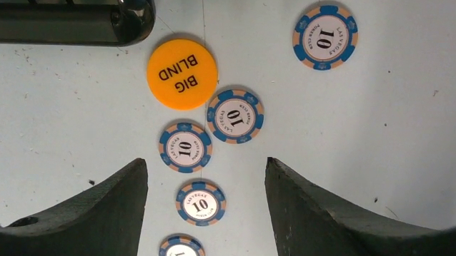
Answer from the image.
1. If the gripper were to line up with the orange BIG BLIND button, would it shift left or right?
Left!
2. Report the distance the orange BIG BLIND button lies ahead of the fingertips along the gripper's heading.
Approx. 3.3 inches.
